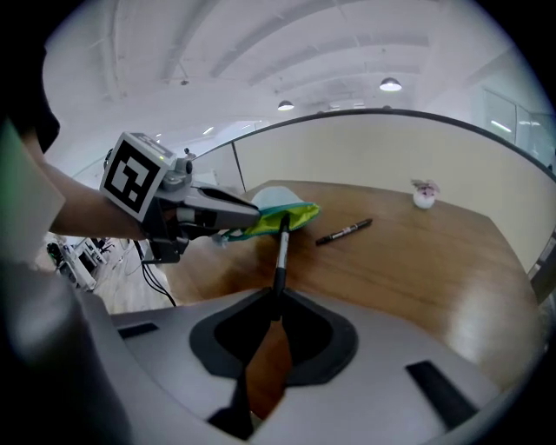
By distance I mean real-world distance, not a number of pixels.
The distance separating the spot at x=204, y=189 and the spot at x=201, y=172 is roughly one thousand three hundred ninety-five millimetres.
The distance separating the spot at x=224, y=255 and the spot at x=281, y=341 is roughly one hundred eighty-six millimetres.
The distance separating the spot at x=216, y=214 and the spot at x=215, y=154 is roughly one thousand fifty-four millimetres.
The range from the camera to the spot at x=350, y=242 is two hundred twenty-two millimetres.
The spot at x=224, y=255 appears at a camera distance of two hundred forty-seven millimetres.
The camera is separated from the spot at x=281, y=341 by one hundred fourteen millimetres.
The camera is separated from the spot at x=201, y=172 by one thousand two hundred thirty-nine millimetres.
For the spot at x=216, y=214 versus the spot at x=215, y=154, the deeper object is the spot at x=215, y=154.
